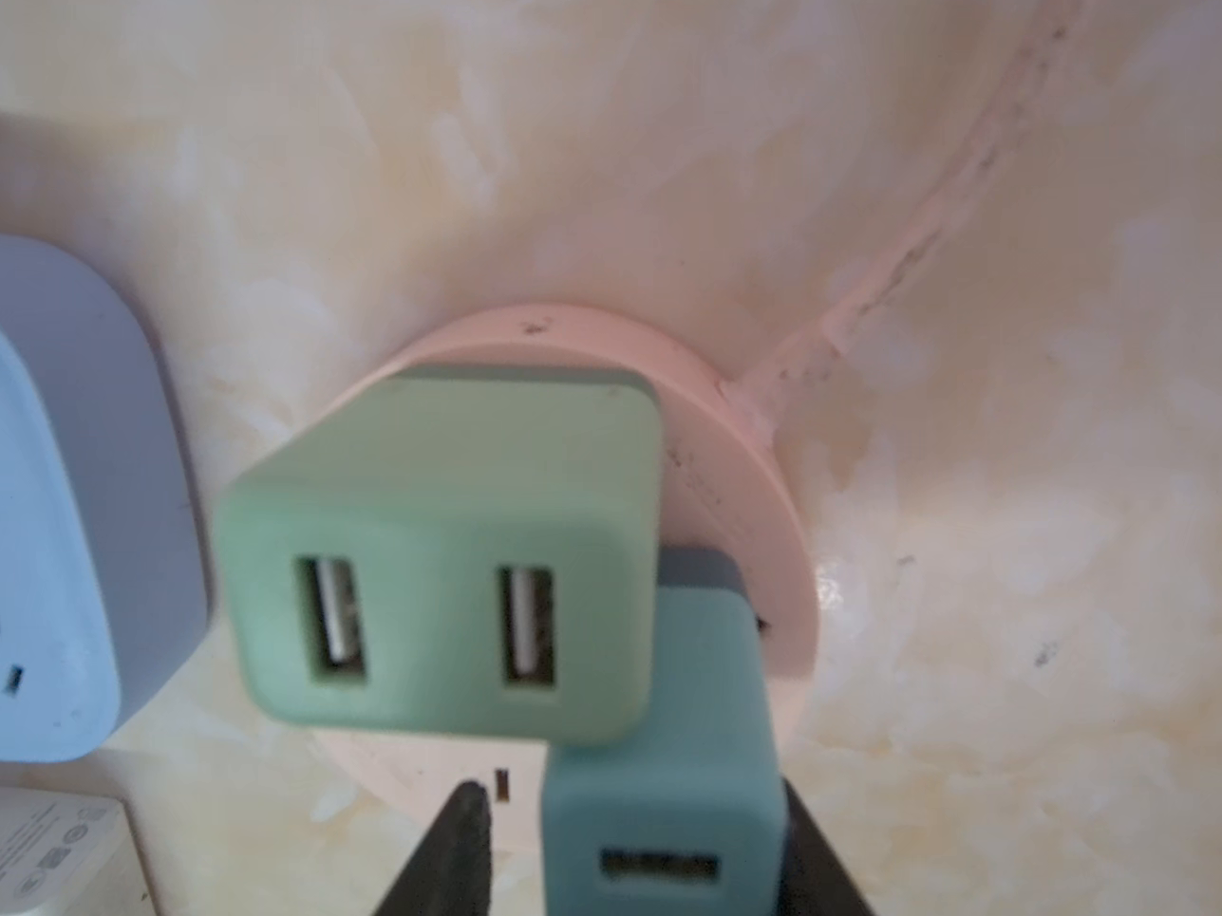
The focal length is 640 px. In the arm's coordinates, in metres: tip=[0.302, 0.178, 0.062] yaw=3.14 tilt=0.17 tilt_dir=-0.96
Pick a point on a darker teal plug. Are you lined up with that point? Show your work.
Darker teal plug: at (659, 869)
Spot straight below the gripper: (610, 820)
Offset right in the image: about 0.007 m
Offset up in the image: about 0.017 m, after correcting for the viewing angle (in raw pixels, the point is below the landing spot)
Image right, in the arm's axes = (cos(yaw), sin(yaw)) = (cos(3.14), sin(3.14)) = (-1.000, 0.002)
Image up, in the arm's axes = (-sin(yaw), cos(yaw)) = (-0.002, -1.000)
Move = offset right * image right + offset up * image up = 0.007 * (-1.000, 0.002) + 0.017 * (-0.002, -1.000) = (-0.007, -0.017) m
Goal = tip + move = (0.302, 0.178) + (-0.007, -0.017) = (0.295, 0.161) m
Length of the move = sqrt((-0.007)^2 + (-0.017)^2) = 0.018 m
Lined up (within 0.02 m)? 0.018 < 0.02, so yes
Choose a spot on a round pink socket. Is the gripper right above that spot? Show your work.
Round pink socket: at (757, 494)
Spot straight below the gripper: (610, 820)
Offset right in the image: about 0.021 m
Offset up in the image: about 0.040 m
Image right, in the arm's axes = (cos(yaw), sin(yaw)) = (cos(3.14), sin(3.14)) = (-1.000, 0.002)
Image up, in the arm's axes = (-sin(yaw), cos(yaw)) = (-0.002, -1.000)
Move = offset right * image right + offset up * image up = 0.021 * (-1.000, 0.002) + 0.040 * (-0.002, -1.000) = (-0.021, -0.040) m
Goal = tip + move = (0.302, 0.178) + (-0.021, -0.040) = (0.281, 0.138) m
Length of the move = sqrt((-0.021)^2 + (-0.040)^2) = 0.045 m
Lined up (within 0.02 m)? 0.045 >= 0.02, so no
